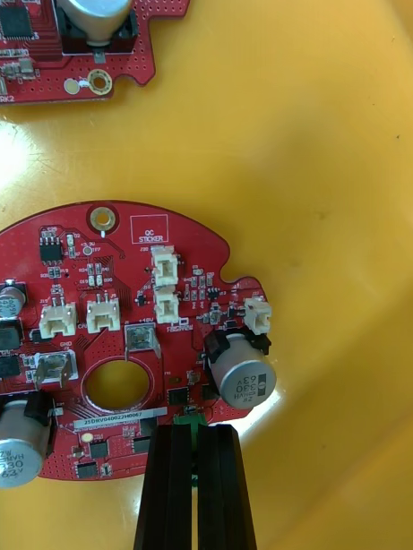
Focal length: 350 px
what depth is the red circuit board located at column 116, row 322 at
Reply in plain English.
Its depth is about 89 millimetres.
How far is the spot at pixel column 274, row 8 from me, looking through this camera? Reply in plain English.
98 millimetres or so.
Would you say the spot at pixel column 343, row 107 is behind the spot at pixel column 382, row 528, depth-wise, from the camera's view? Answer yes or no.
No
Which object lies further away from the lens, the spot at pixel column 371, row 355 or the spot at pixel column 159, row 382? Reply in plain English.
Probably the spot at pixel column 371, row 355.
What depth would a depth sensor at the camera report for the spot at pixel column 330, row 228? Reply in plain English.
Close to 115 millimetres.
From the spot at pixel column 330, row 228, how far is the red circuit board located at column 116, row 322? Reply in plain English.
Around 73 millimetres.
